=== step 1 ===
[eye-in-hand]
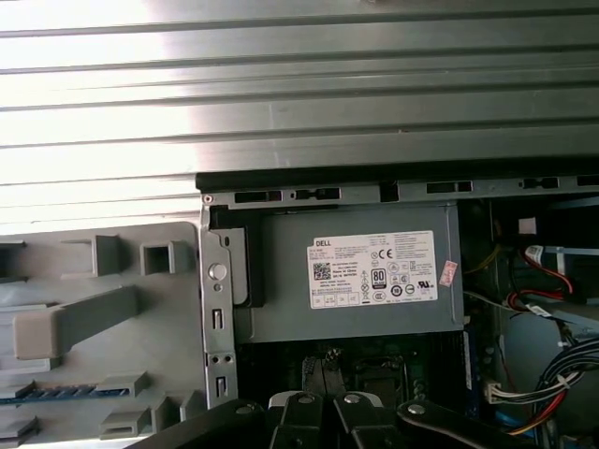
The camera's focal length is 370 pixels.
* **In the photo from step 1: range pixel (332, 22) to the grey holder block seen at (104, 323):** 14.4 inches
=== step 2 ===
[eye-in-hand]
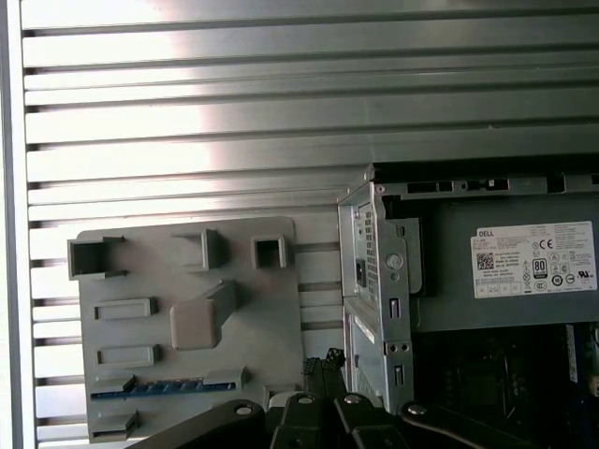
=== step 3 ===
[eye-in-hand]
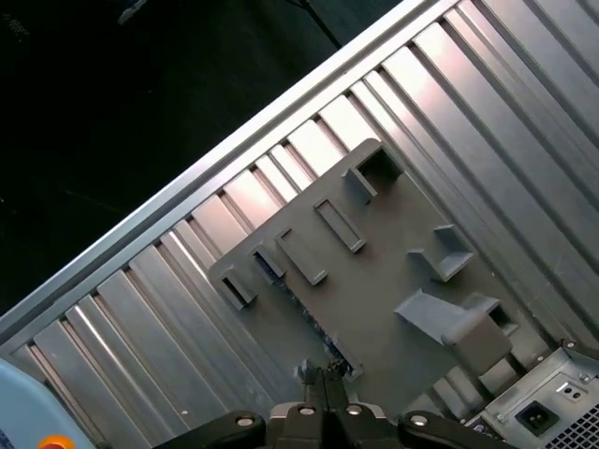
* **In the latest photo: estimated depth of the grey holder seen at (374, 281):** 13.7 inches
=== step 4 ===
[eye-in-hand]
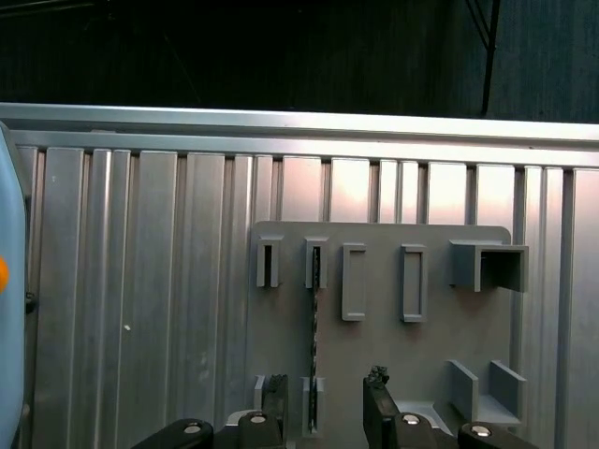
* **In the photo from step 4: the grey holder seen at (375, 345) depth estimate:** 11.5 inches
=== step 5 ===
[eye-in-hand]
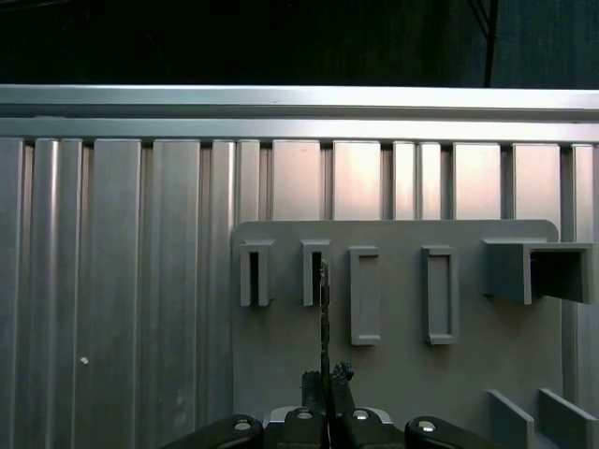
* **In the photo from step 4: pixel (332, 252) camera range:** 11.6 inches
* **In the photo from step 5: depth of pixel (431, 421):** 4.2 inches
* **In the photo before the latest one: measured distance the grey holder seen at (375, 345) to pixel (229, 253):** 5.4 inches
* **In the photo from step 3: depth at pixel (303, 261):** 13.4 inches
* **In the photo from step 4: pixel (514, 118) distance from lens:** 43.4 inches
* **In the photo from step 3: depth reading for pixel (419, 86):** 14.3 inches
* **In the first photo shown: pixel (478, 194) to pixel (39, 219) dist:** 15.9 inches
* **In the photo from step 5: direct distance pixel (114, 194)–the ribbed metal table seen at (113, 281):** 2.2 inches
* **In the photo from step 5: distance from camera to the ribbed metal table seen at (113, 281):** 9.5 inches
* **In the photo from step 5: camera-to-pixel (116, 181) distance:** 9.6 inches
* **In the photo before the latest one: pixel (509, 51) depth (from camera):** 43.8 inches
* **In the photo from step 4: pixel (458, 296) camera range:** 11.6 inches
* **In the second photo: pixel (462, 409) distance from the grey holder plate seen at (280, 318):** 7.8 inches
